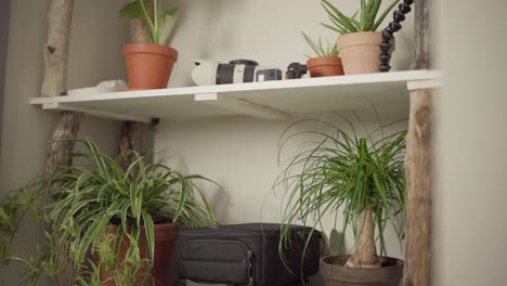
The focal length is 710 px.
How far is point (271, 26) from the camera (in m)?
2.395
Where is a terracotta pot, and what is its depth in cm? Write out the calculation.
Position in the image: (361, 52)
Opposite edges: (341, 59), (393, 40)
Span in pixels = √((393 − 341)² + (59 − 40)²) = 55 px
Actual span ≈ 14.8 cm
Distance from the camera = focal length × actual span ÷ span in pixels = 710 × 14.8 ÷ 55 = 191.1 cm
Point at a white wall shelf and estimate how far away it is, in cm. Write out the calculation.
Position in the image: (251, 100)
Opposite edges: (34, 103), (440, 80)
Span in pixels = √((440 − 34)² + (103 − 80)²) = 407 px
Actual span ≈ 118.7 cm
Distance from the camera = focal length × actual span ÷ span in pixels = 710 × 118.7 ÷ 407 = 207.1 cm
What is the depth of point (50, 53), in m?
2.212
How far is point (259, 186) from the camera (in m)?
2.367
